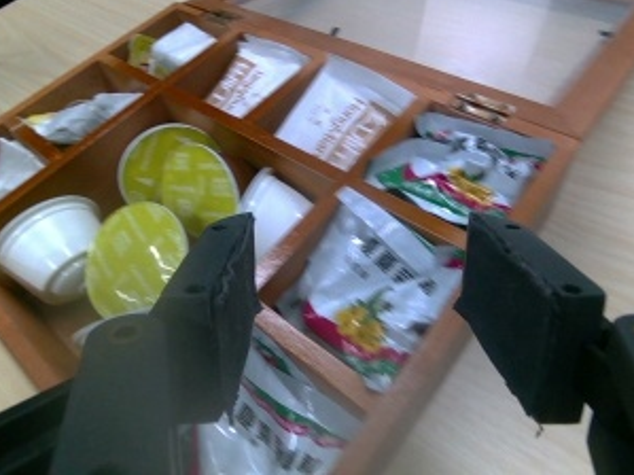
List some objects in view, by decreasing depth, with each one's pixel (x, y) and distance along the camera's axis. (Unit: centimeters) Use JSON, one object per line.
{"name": "white paper sachet", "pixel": [181, 45], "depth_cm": 28.0}
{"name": "white paper sachet", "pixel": [261, 66], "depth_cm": 26.2}
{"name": "crumpled plastic wrapper", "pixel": [66, 126], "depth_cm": 23.8}
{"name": "white paper sachet", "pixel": [346, 107], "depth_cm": 22.5}
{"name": "white creamer cup", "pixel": [274, 206], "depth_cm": 19.1}

